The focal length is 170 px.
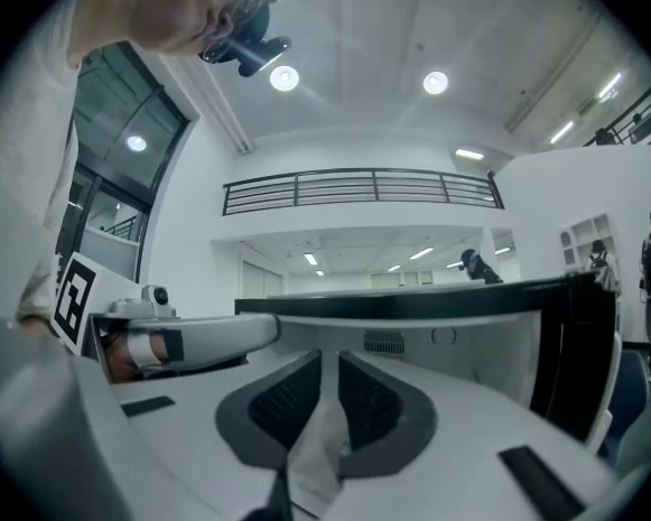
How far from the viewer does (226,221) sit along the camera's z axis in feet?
9.77

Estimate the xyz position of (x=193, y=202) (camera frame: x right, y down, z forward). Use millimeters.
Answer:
(-2339, -1047, 2478)

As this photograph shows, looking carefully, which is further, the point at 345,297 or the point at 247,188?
the point at 247,188

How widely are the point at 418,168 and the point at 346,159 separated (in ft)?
5.37

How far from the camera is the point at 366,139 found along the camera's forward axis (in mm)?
3530

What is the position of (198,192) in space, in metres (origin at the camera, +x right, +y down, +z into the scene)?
(-2.340, -1.278, 2.595)

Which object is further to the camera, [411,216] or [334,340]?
[411,216]

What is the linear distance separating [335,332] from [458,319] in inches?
12.92

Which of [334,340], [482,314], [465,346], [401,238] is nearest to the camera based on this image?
[482,314]

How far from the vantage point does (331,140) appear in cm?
356.5

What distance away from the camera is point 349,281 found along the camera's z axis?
735.9 centimetres

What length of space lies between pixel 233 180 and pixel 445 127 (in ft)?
17.94

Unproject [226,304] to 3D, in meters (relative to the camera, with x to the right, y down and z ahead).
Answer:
(-2.218, 0.963, 3.404)

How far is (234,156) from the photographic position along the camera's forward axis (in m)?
3.65

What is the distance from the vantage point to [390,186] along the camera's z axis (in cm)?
314.1

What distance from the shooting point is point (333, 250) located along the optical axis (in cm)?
440.7

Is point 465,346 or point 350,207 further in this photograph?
point 350,207

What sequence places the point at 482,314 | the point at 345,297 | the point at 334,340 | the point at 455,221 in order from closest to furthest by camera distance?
the point at 482,314, the point at 345,297, the point at 334,340, the point at 455,221

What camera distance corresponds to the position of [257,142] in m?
3.67

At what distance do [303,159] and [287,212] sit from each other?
4.926 feet

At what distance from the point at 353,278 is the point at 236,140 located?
646.0 cm

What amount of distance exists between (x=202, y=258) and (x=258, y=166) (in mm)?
2386

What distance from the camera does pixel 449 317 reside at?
107 mm
